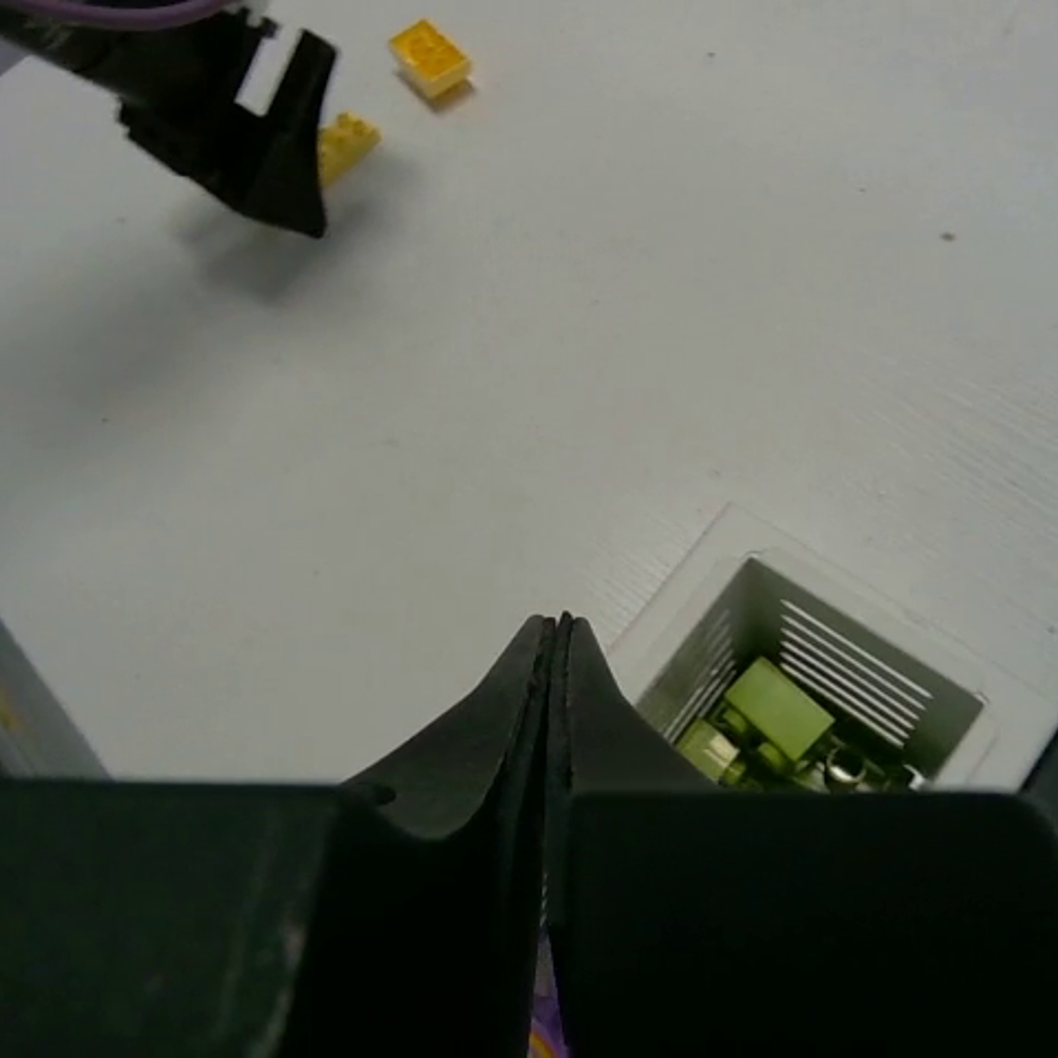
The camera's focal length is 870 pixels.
If the yellow brick at (435, 67) and the lime green brick at (787, 717) swapped places, on which side of the yellow brick at (435, 67) would the lime green brick at (787, 717) then be in the image, right or left?
(A) right (B) left
(B) left
If the yellow brick at (435, 67) is pushed straight away from the lime green brick at (787, 717), which way does the yellow brick at (435, 67) slide in the image, right or left?
(A) right (B) left
(B) left
A gripper starting at the camera moves straight at a fixed speed. Which of the yellow brick at (435, 67) or the lime green brick at (787, 717) takes less time to reach?
(A) the lime green brick (B) the yellow brick
(A) the lime green brick
A time-of-flight sensor at the camera times light round trips. Which gives the longer round trip: the yellow brick at (435, 67) or the lime green brick at (787, 717)?
(A) the yellow brick (B) the lime green brick
(A) the yellow brick
